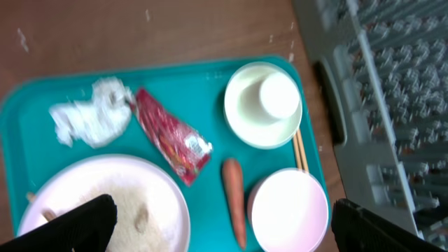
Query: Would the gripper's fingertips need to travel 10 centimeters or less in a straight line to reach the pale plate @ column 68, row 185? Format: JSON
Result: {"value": false}
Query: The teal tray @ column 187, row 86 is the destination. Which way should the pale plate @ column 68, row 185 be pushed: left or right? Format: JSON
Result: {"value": "right"}
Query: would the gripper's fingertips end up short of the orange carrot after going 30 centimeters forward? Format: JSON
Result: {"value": false}
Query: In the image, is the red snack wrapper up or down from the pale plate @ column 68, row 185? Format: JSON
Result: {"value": "up"}
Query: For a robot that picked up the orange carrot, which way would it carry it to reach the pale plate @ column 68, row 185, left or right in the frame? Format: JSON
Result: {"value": "left"}
